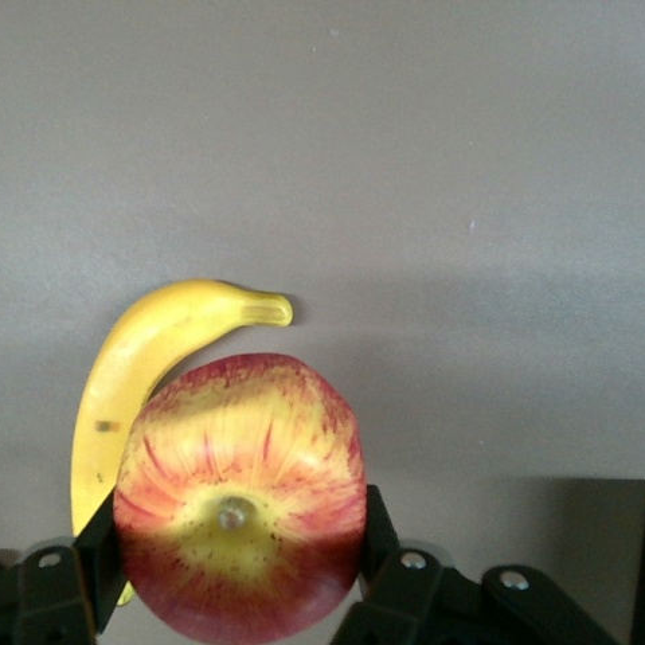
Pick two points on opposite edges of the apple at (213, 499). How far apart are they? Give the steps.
Actual span: about 6.1 cm
Endpoints: (114, 499), (364, 499)
Span in pixels = 364 - 114 = 250 px
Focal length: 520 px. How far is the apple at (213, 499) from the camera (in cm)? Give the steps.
Depth = focal length * actual span / span in pixels = 520 * 6.1 / 250 = 12.7 cm
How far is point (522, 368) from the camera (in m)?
0.294
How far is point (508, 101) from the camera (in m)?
0.283
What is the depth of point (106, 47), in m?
0.284
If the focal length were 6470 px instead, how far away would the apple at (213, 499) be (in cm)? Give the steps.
Depth = focal length * actual span / span in pixels = 6470 * 6.1 / 250 = 157.9 cm
